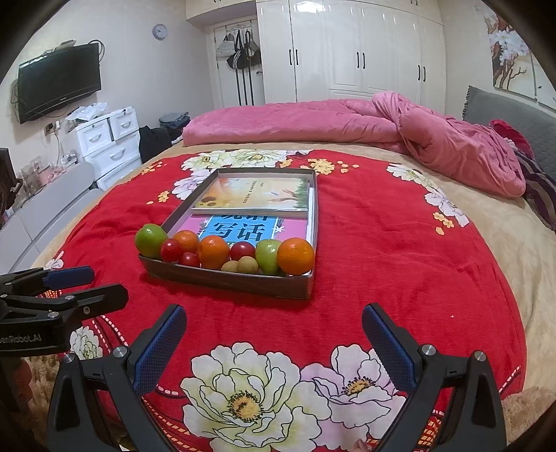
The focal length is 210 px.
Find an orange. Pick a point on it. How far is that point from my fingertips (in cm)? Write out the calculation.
Where the fingertips would meet: at (277, 301), depth ≈ 12.9 cm
Orange: at (296, 255), depth ≈ 19.9 cm
Ahead = object depth - fingertip depth = 19.9 - 12.9 = 7.0 cm
Right of the fingertips ≈ 1.8 cm
Down from the fingertips ≈ -2.5 cm
Distance = √(ahead² + right² + down²) = √(7.0² + 1.8² + (-2.5)²) = 7.6 cm
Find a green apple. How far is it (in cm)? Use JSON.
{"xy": [149, 237], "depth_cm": 22.6}
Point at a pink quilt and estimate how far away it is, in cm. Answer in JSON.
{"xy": [356, 120], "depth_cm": 67.2}
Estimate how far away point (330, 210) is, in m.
0.346
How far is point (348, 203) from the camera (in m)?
0.357
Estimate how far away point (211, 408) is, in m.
0.139
